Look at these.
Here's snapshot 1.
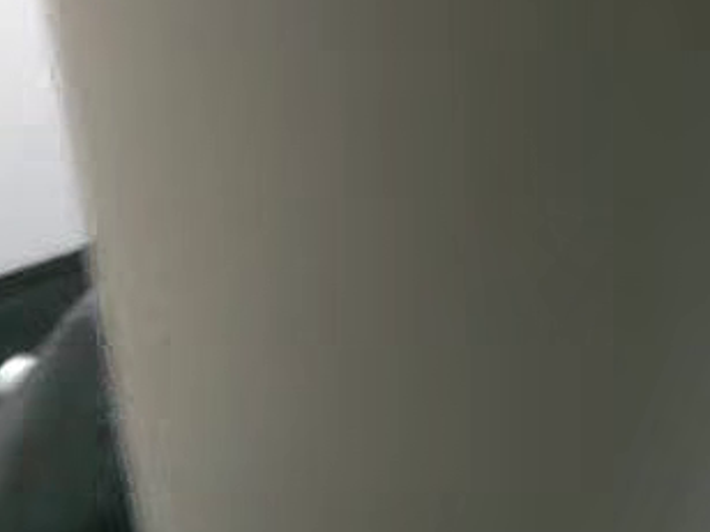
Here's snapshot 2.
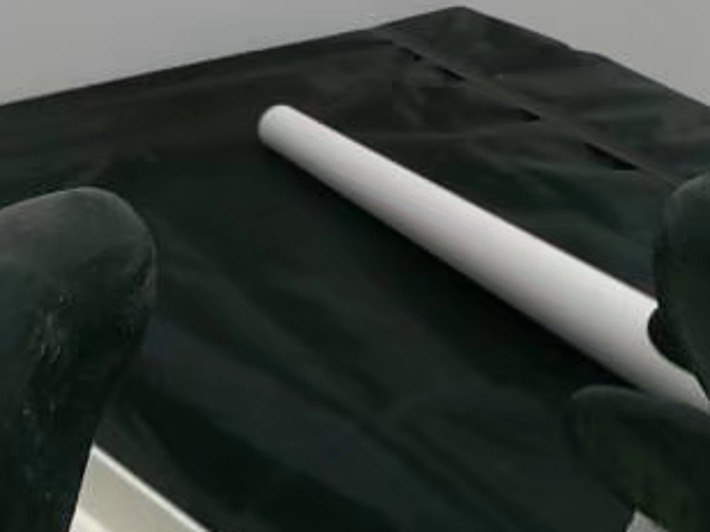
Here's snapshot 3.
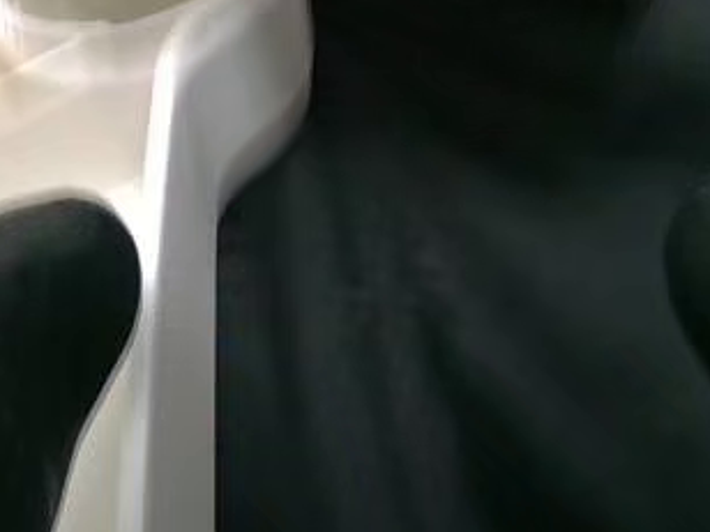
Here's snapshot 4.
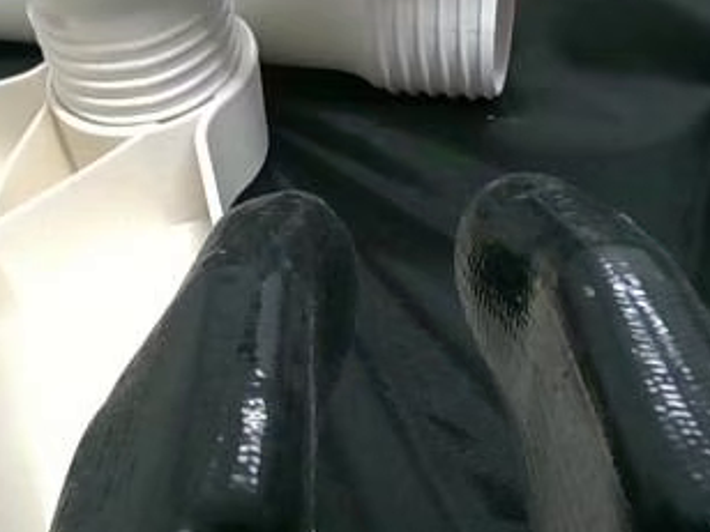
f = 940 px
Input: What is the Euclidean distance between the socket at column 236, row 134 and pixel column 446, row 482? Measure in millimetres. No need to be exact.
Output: 97
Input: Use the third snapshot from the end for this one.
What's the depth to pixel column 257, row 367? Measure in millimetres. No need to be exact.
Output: 390
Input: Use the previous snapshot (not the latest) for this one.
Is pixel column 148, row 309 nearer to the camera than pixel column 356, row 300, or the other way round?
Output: pixel column 148, row 309
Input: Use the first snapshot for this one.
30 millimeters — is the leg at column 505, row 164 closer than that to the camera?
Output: no
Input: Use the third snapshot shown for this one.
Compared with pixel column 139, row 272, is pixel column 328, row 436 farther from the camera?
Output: yes
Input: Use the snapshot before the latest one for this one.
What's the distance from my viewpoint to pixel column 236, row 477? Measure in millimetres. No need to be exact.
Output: 137
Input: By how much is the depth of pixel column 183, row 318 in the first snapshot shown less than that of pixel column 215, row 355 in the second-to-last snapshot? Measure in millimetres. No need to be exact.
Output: 85
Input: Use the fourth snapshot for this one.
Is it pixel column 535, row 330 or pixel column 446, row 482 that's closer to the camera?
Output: pixel column 535, row 330
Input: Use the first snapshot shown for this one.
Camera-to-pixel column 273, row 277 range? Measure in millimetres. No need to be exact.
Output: 56
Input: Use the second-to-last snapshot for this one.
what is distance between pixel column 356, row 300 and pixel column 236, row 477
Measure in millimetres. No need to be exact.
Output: 33
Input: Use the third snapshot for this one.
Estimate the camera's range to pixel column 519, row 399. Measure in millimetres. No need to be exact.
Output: 139
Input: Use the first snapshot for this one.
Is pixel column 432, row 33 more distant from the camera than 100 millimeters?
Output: no
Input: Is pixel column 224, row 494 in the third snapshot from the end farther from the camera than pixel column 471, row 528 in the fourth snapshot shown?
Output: yes
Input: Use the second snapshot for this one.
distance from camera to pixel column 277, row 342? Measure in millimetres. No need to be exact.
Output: 405
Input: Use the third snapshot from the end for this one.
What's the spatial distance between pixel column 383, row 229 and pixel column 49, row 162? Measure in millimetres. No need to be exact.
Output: 183
